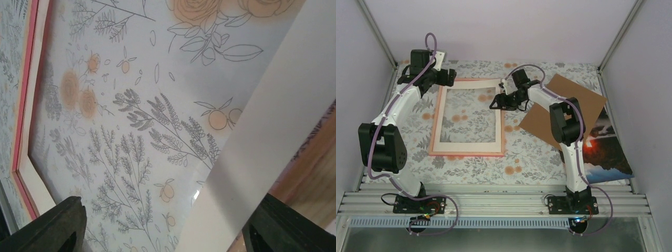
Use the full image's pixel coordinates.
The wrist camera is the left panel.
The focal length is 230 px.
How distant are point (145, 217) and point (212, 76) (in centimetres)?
11.4

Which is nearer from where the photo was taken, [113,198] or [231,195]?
[231,195]

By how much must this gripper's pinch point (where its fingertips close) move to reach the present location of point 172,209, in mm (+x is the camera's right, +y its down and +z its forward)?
(6, 22, 57)

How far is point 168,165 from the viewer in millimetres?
152

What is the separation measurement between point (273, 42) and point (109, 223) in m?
0.189

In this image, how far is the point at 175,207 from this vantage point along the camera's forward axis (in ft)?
0.492

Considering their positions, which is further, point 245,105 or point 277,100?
point 245,105

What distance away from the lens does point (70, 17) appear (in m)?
0.229

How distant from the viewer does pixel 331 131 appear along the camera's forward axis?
0.272 ft

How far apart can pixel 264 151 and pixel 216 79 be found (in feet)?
0.180

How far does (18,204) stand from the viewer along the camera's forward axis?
39.2 centimetres

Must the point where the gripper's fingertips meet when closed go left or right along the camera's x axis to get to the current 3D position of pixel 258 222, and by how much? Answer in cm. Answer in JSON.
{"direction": "right", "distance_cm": 3.4}

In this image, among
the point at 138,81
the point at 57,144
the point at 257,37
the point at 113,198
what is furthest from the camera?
the point at 57,144

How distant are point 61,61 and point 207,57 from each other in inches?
7.38

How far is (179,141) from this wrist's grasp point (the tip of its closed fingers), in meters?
0.057

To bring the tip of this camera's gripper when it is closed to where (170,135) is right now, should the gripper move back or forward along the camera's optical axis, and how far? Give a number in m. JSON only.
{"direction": "forward", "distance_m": 0.055}

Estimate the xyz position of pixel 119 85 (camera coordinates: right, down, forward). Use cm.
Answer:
(-4.0, -3.3, 18.2)

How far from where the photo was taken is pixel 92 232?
22.2 centimetres

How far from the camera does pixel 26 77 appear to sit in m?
0.286

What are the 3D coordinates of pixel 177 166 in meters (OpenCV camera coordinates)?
(0.006, 0.026, 0.147)

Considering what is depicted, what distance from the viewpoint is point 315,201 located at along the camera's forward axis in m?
0.086

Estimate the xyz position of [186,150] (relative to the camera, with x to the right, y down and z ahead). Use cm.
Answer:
(1.1, 1.5, 14.2)

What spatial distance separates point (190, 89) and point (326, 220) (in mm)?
90

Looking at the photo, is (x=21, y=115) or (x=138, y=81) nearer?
(x=138, y=81)

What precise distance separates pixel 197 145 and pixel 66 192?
0.194 metres

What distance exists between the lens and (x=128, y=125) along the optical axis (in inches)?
6.99

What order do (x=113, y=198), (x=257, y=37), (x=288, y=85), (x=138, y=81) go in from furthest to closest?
(x=113, y=198)
(x=138, y=81)
(x=257, y=37)
(x=288, y=85)
